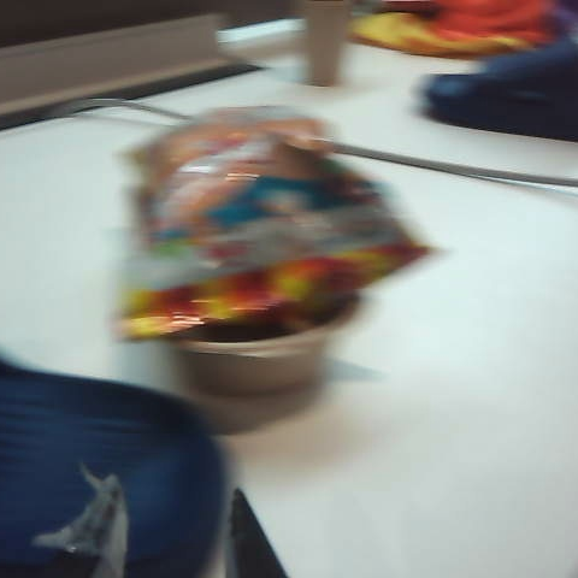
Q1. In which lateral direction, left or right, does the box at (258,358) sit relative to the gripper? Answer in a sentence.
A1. The side of the gripper that the box at (258,358) is on is the right.

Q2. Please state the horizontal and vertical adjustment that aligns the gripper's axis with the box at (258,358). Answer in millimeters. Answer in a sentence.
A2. Move the gripper 21 millimeters to the right and 60 millimeters down.

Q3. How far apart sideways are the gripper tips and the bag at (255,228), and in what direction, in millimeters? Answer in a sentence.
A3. The lateral offset of the bag at (255,228) from the gripper fingertips is 20 millimeters to the right.

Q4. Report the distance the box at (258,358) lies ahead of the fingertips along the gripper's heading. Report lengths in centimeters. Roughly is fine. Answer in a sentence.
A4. Counting only the direction the gripper points, the box at (258,358) is ahead of the jaw tips by 13 centimeters.

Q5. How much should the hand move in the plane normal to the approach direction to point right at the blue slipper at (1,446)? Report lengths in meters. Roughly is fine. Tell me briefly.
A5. You'd move 0.08 meters to the left and 0.08 meters down.

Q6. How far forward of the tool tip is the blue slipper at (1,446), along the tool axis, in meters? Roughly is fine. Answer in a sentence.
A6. Depth-wise, along the approach, the blue slipper at (1,446) lies in front of the fingers by 0.10 meters.

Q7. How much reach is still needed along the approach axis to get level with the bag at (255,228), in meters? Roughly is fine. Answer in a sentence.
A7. The forward distance from the fingertips along the approach axis to the bag at (255,228) is 0.16 meters.

